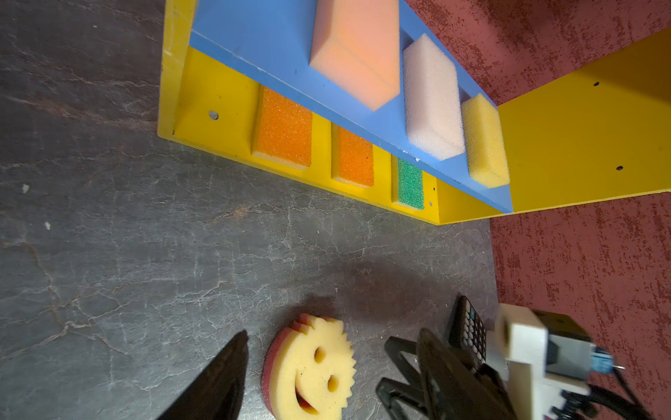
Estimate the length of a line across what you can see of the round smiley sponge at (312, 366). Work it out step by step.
True size ≈ 10.4 cm
Opposite edges: (264, 366), (353, 366)
Size in pixels = 353 - 264 = 89 px
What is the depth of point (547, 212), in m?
0.656
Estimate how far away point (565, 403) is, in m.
0.165
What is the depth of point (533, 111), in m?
0.412
